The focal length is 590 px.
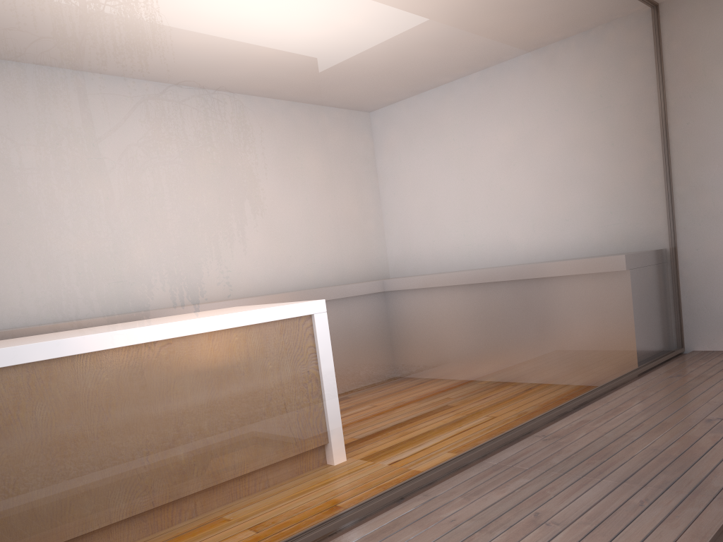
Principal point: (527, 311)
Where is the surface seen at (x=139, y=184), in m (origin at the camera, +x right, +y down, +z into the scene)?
(-1.03, -0.33, 1.56)

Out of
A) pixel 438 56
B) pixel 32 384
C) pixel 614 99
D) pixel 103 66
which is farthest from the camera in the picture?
pixel 614 99

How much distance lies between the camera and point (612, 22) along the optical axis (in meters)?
3.62

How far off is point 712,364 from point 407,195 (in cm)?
238

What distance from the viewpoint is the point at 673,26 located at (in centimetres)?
409

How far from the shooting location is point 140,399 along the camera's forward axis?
1.55 metres

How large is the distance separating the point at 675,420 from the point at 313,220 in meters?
1.79

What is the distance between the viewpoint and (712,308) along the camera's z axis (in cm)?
420

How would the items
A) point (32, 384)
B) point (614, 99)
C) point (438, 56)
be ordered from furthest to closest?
1. point (614, 99)
2. point (438, 56)
3. point (32, 384)

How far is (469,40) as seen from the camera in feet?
8.49

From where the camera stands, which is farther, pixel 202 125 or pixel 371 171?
pixel 371 171

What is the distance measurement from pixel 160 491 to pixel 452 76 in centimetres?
185

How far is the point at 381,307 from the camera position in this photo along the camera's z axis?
7.15 ft

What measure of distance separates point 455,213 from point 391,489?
1.13 m

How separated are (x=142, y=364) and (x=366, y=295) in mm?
740

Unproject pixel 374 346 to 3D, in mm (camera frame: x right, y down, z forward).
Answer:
(-556, 127, 2153)

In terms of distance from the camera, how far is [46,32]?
55.5 inches

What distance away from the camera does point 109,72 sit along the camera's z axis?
151cm

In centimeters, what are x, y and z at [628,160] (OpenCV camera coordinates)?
(61, -95, 374)

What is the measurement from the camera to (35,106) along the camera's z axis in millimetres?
1391

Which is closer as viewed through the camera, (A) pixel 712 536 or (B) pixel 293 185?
(A) pixel 712 536

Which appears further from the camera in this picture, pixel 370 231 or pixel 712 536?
pixel 370 231

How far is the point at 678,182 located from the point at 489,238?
2.07 metres
